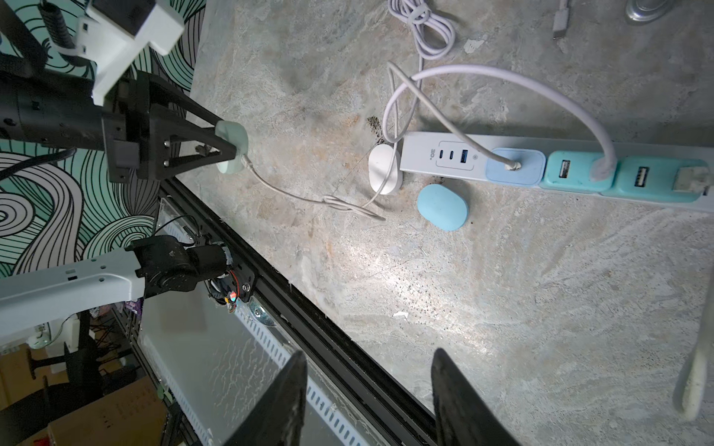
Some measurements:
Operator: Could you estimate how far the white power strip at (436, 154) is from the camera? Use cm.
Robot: 27.6 centimeters.
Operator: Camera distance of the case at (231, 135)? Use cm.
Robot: 28.1 centimeters.
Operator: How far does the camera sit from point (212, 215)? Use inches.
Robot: 21.8 inches.
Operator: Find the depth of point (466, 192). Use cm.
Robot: 29.3 centimeters.
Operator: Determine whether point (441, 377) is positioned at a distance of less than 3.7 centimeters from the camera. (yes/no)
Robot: No.
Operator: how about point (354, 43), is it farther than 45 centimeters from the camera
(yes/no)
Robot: No.
